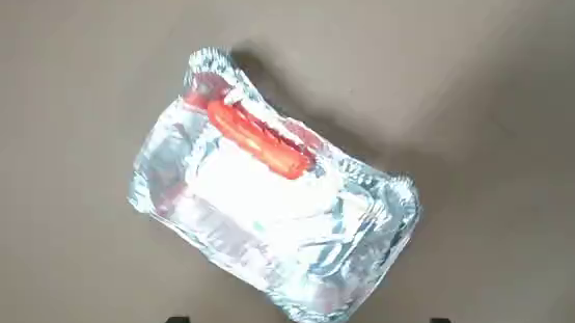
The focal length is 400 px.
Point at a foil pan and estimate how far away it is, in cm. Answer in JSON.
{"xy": [358, 241], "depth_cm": 35.0}
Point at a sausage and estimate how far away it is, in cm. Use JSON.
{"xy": [259, 138], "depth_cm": 33.7}
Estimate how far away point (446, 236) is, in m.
0.363
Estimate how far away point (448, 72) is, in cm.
32.9
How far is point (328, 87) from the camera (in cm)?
34.7
